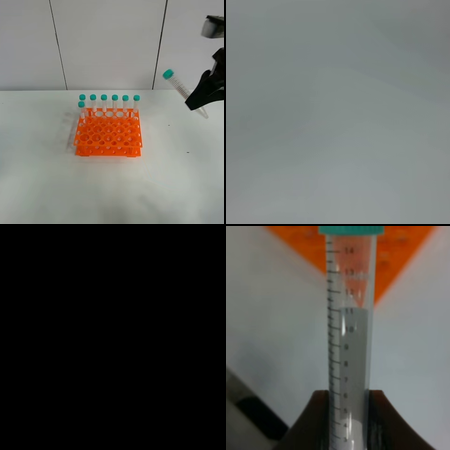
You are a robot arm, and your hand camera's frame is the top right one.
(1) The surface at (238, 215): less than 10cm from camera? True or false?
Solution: false
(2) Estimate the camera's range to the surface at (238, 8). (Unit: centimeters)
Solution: 48.4cm
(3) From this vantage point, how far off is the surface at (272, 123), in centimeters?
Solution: 41.3cm
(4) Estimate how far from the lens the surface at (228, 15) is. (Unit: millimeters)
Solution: 479mm
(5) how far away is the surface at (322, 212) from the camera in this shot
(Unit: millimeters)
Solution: 371mm
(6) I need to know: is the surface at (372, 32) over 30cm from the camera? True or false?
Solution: true
